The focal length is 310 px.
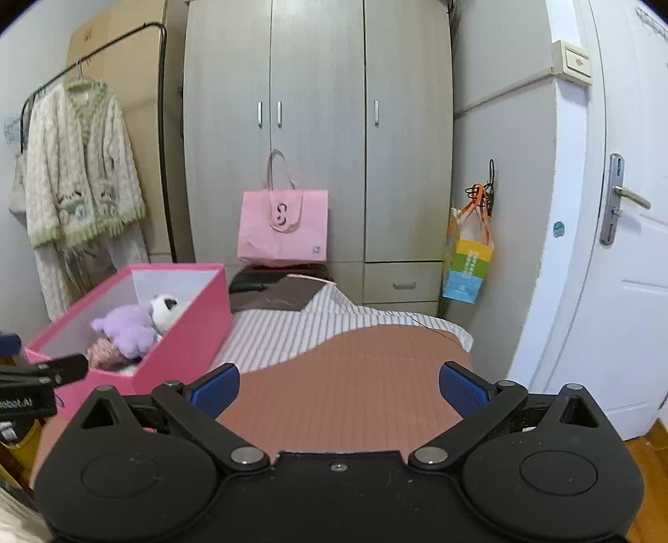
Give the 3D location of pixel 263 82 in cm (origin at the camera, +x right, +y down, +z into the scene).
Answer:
(-27.2, -78.0, 91.8)

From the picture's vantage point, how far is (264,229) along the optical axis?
1.046 meters

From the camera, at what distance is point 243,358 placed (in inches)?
17.26

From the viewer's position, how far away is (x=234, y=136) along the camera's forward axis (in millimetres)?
1001

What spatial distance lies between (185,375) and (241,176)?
929mm

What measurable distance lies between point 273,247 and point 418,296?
26.14 inches

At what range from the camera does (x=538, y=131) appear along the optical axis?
0.527 meters

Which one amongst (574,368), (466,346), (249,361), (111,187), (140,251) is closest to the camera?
(249,361)

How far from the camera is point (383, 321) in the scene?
0.542 m

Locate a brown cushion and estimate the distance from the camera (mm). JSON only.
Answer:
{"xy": [275, 292], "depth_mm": 698}

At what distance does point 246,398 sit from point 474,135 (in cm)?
107.0

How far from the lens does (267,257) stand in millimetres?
1047

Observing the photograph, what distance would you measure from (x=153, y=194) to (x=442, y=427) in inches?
55.25

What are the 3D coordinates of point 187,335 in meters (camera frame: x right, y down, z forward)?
(-0.182, 0.046, 0.344)

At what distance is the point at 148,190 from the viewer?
1150mm

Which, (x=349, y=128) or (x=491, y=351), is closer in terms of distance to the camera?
(x=491, y=351)

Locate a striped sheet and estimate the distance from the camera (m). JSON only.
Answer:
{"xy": [292, 329], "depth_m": 0.513}

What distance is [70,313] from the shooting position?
1.052ft

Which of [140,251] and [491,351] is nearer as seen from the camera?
[491,351]
